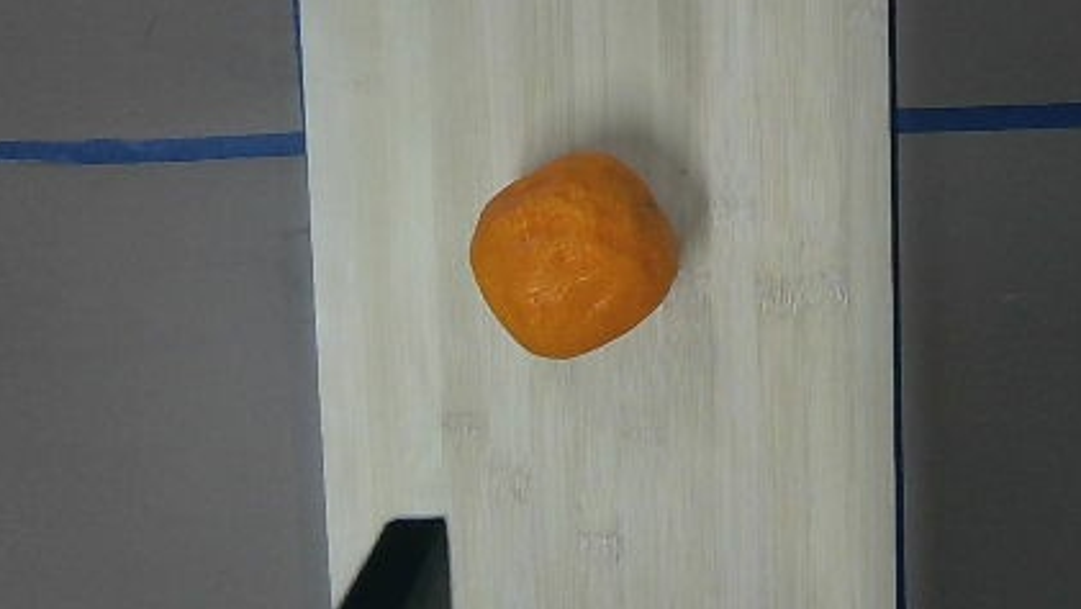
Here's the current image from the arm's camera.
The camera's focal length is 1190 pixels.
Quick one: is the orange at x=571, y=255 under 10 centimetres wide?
yep
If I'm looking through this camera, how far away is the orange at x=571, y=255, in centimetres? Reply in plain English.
Seen from the camera, the orange at x=571, y=255 lies at a depth of 42.4 centimetres.
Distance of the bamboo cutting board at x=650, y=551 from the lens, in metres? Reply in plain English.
Relative to the camera, the bamboo cutting board at x=650, y=551 sits at a depth of 0.503 metres.
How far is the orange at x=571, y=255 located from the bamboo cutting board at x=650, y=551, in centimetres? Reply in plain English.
The distance separating the orange at x=571, y=255 and the bamboo cutting board at x=650, y=551 is roughly 15.6 centimetres.
